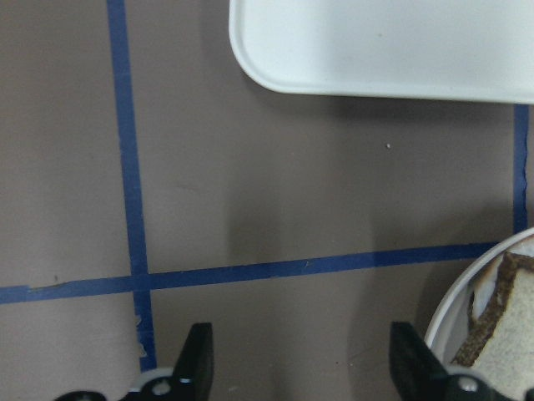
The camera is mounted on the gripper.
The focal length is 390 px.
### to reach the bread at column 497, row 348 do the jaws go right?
yes

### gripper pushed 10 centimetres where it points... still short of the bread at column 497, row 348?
no

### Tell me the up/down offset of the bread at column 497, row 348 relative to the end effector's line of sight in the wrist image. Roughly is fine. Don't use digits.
down three centimetres

